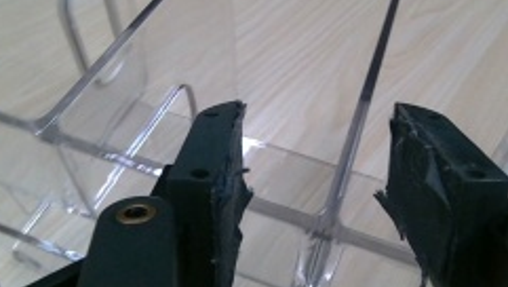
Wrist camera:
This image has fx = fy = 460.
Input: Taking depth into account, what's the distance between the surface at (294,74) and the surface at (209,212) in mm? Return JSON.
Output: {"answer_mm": 287}
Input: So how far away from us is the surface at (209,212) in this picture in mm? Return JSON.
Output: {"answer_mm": 73}
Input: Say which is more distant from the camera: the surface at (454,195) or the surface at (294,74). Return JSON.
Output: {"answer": "surface at (294,74)"}
